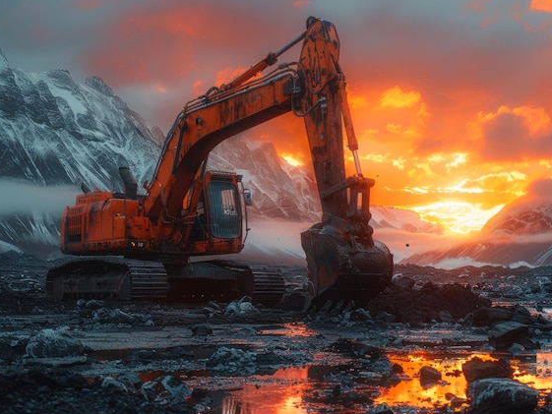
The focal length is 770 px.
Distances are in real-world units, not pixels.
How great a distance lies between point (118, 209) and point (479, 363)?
1314cm

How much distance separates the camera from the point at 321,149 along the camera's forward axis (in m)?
14.1

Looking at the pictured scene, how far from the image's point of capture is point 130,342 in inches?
433

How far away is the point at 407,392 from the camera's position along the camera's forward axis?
7051mm

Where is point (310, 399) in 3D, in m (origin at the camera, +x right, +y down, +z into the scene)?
(0.30, 1.67, 6.69)

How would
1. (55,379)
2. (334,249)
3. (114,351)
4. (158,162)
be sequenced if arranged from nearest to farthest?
(55,379), (114,351), (334,249), (158,162)

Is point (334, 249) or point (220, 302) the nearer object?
point (334, 249)

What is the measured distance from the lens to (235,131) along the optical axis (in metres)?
17.0

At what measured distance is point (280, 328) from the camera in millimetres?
13245

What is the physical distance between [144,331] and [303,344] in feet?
10.9

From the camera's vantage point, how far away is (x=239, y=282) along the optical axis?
20.0 m

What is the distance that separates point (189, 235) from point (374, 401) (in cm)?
1342

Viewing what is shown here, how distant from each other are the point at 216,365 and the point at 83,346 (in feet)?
6.45

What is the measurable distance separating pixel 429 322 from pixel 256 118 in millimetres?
5465

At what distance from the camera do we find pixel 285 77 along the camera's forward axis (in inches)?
593

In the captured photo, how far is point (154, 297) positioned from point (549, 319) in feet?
29.2

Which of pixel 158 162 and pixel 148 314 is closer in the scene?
pixel 148 314

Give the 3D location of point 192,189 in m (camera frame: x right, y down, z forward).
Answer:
(-2.06, -0.44, 19.10)

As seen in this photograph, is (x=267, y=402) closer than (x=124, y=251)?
Yes

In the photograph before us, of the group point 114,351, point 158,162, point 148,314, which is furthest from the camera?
point 158,162

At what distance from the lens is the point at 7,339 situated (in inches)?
381

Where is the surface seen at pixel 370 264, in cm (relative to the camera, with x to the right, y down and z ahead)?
(161, 97, 1315)

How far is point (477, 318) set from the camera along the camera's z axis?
14.2m
